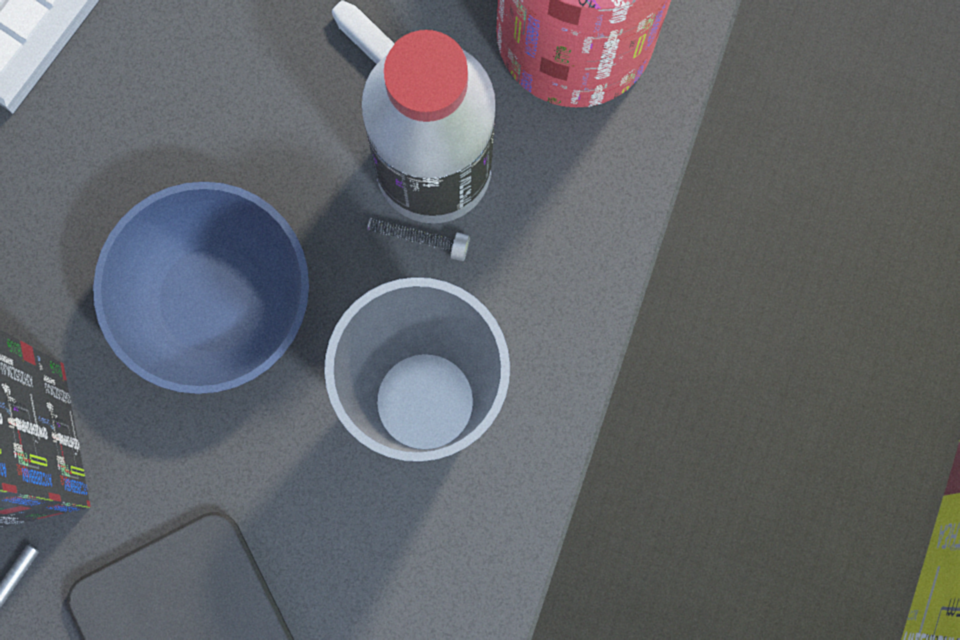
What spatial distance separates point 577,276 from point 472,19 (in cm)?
12.4

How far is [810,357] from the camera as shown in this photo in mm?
1428

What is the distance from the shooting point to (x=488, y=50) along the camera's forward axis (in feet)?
2.36

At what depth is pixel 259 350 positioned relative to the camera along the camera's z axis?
0.68 meters

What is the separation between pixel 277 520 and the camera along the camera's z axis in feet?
2.25

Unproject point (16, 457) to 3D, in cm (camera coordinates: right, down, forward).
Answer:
(-16.6, 4.9, 58.3)

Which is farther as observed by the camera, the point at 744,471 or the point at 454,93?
the point at 744,471

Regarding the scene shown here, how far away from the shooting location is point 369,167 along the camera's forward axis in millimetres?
710

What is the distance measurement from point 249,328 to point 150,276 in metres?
0.05

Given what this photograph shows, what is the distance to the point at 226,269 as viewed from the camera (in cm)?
69.8

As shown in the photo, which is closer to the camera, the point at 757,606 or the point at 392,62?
the point at 392,62

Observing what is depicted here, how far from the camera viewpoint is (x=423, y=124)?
0.59m

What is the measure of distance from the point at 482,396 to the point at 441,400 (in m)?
0.05

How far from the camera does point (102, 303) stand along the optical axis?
0.67m

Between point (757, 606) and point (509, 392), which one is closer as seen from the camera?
point (509, 392)

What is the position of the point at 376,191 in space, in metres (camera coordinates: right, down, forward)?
(-0.045, -0.056, 0.708)

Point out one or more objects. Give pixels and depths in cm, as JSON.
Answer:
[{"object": "bowl", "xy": [201, 287], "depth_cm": 69.7}, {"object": "bolt", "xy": [424, 238], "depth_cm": 69.7}]

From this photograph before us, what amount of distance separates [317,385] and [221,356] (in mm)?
42
